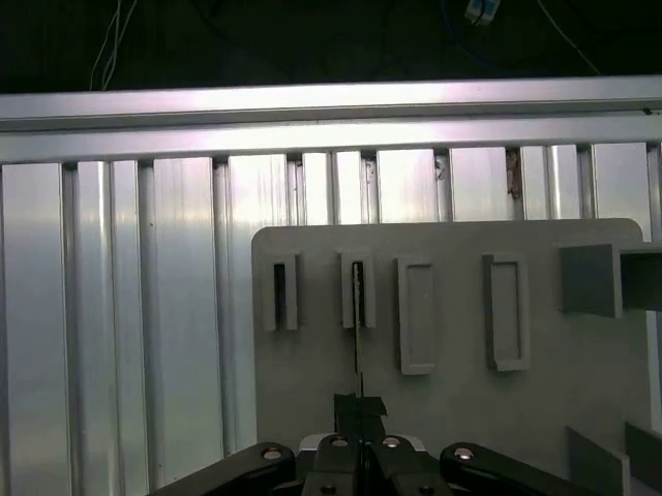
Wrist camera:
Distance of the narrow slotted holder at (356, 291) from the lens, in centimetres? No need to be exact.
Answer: 19 cm
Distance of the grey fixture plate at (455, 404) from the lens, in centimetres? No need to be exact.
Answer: 21 cm
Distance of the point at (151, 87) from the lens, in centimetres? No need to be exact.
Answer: 104 cm
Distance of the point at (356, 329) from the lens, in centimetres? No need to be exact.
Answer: 20 cm
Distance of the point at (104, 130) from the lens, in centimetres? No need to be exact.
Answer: 22 cm
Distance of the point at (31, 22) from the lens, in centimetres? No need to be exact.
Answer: 105 cm
